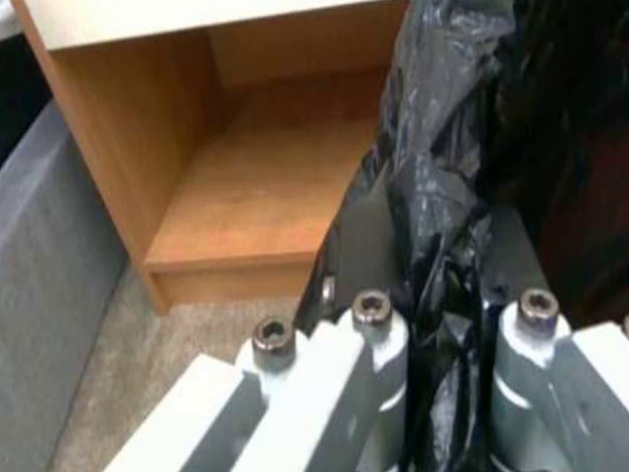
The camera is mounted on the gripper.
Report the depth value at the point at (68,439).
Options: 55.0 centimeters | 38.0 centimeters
55.0 centimeters

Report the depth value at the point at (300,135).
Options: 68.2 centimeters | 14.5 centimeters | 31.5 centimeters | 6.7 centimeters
68.2 centimeters

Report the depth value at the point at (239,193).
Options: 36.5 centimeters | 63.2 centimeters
63.2 centimeters

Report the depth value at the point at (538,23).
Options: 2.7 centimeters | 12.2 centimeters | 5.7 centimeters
12.2 centimeters

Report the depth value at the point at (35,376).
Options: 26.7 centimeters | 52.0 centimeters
52.0 centimeters

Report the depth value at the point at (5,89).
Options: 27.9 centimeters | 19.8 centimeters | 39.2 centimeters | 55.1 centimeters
55.1 centimeters

